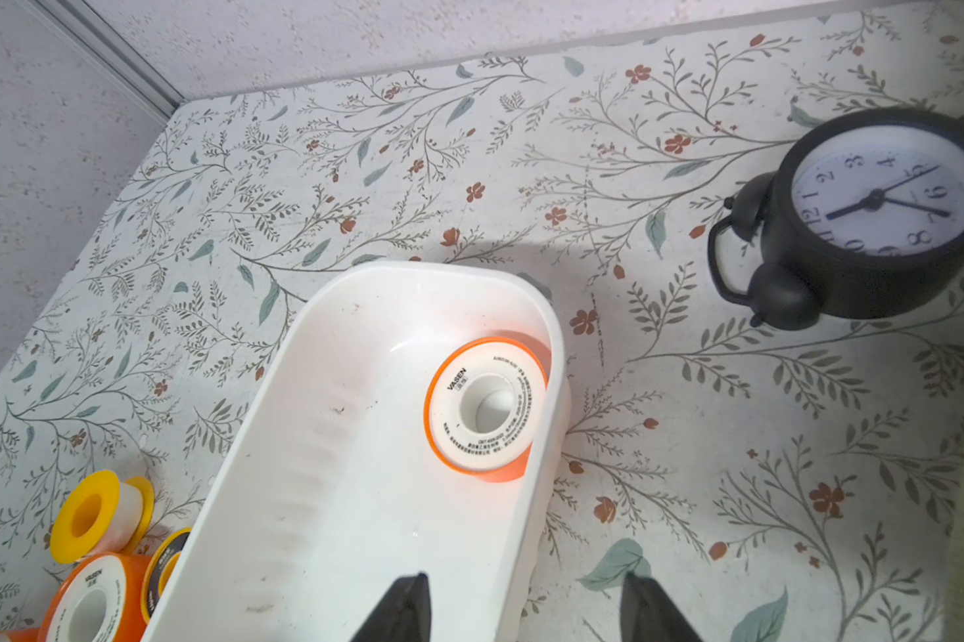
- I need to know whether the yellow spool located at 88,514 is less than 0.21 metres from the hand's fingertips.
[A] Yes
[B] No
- B
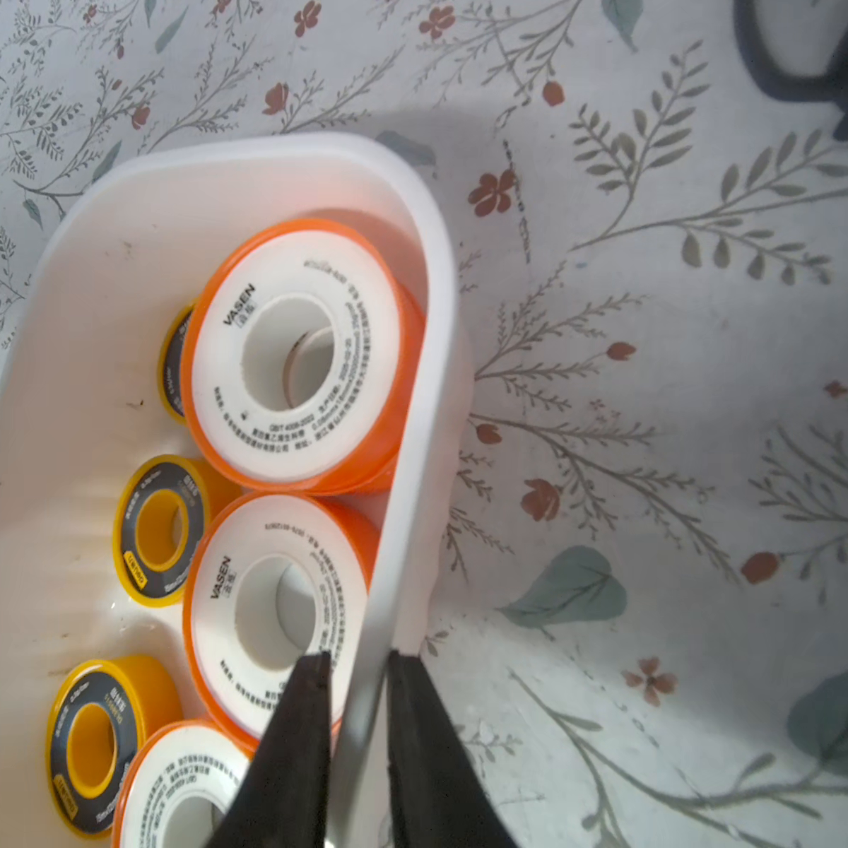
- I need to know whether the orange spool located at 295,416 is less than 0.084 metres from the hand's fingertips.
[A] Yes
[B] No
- A
